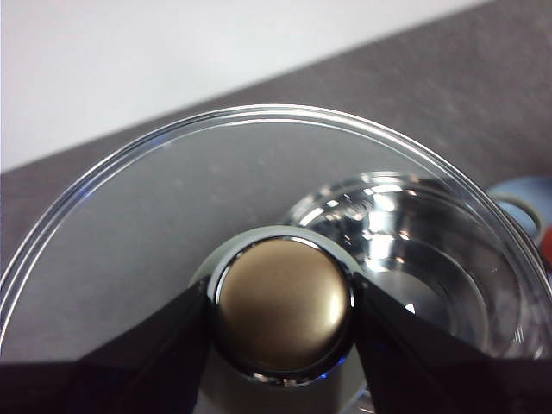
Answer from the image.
[request] What's the camera depth reading for the lid at (x=137, y=225), in metres?
[reply] 0.633 metres
[request] Pick the nearer of point (x=84, y=60) and point (x=38, y=245).
[reply] Point (x=38, y=245)
[request] Of point (x=347, y=379) and point (x=322, y=157), which sits deeper in the scene?
[reply] Point (x=322, y=157)
[request] How distant is the lid at (x=137, y=225) from point (x=52, y=294), in metres?
[reply] 0.153 metres
[request] In terms of depth, which comes first from the camera: point (x=405, y=354) or point (x=52, y=294)?
[reply] Point (x=405, y=354)
[request] Tell me if point (x=165, y=227) is beyond 1 metre from the camera.
[reply] No
